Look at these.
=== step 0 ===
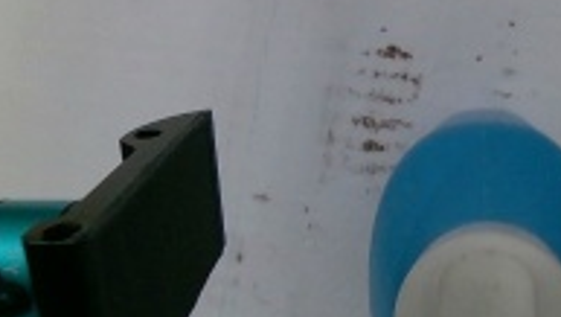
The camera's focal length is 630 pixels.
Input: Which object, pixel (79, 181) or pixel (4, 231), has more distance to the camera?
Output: Pixel (79, 181).
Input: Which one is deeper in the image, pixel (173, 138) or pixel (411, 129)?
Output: Pixel (411, 129).
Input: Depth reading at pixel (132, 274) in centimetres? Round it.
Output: 8 centimetres.
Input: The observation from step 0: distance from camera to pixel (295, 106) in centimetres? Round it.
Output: 31 centimetres.
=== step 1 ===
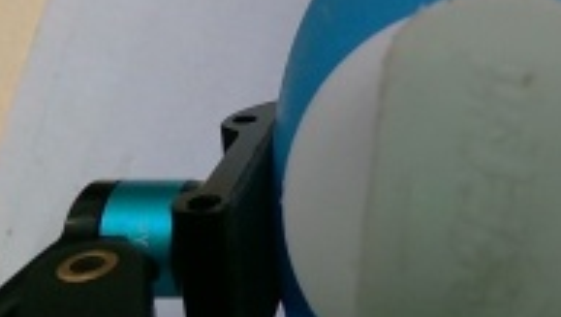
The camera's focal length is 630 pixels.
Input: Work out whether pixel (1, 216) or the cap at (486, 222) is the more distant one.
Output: Pixel (1, 216).
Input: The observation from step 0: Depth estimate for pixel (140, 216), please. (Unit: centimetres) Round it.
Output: 9 centimetres.
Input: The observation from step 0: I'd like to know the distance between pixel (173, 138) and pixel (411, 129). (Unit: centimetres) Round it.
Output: 21 centimetres.
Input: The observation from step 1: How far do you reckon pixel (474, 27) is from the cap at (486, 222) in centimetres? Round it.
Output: 2 centimetres.
